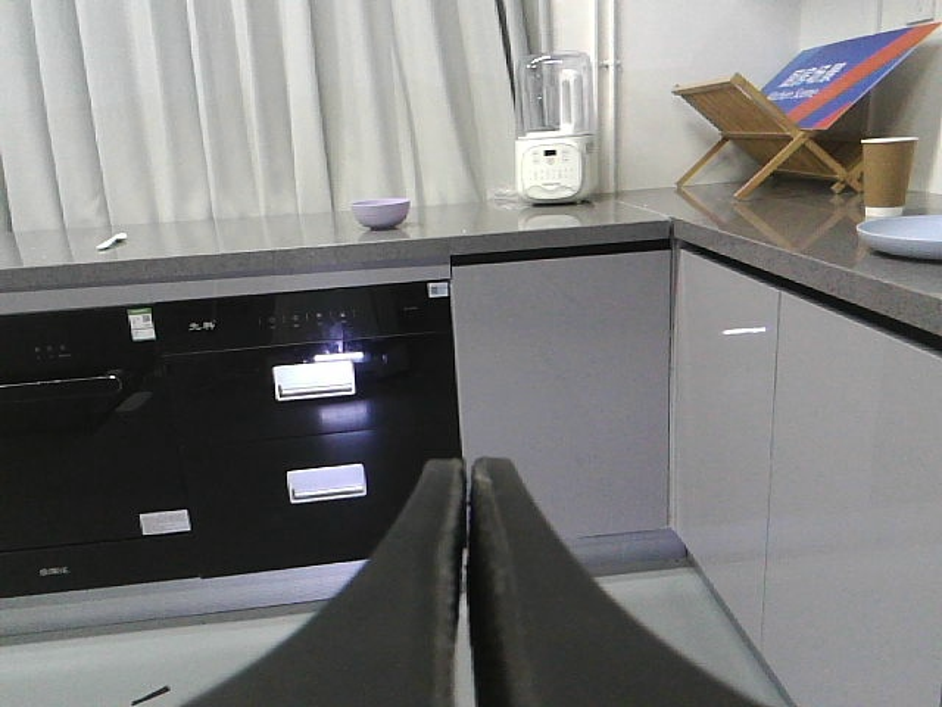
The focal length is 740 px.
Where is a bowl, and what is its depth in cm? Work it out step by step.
Location: (380, 214)
Edge pixels: (355, 217), (408, 211)
Apparent span = √((408 − 355)² + (217 − 211)²) = 53 px
Real span ≈ 11.3 cm
Distance = focal length × real span / apparent span = 740 × 11.3 / 53 = 157.8 cm
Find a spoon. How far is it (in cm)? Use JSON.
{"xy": [111, 240], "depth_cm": 163.1}
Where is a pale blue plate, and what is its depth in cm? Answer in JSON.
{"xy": [905, 237], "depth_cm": 102.2}
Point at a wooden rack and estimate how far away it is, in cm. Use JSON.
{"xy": [751, 133], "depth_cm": 177.9}
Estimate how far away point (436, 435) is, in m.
1.583
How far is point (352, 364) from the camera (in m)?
1.521
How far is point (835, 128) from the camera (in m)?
1.783
